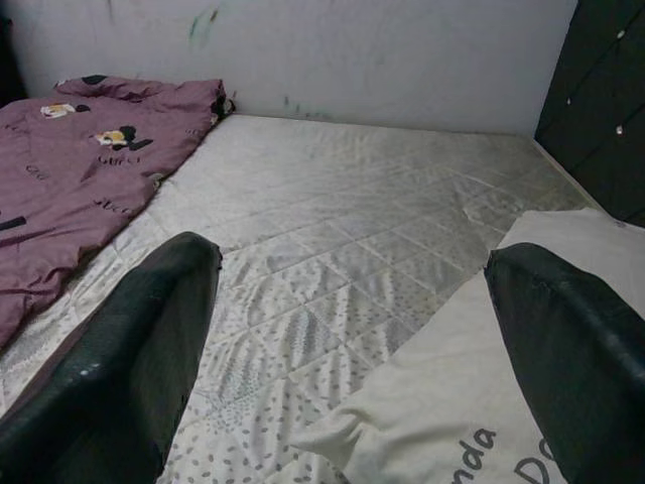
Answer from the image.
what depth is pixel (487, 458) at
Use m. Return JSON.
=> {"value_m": 0.321}
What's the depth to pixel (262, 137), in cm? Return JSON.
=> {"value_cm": 126.6}
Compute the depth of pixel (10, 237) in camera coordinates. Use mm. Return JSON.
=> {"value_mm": 728}
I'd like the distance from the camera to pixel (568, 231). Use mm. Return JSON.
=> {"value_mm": 604}
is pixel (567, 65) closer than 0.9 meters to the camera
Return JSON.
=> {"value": false}
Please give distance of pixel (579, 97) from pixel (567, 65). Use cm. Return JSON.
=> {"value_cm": 14.2}
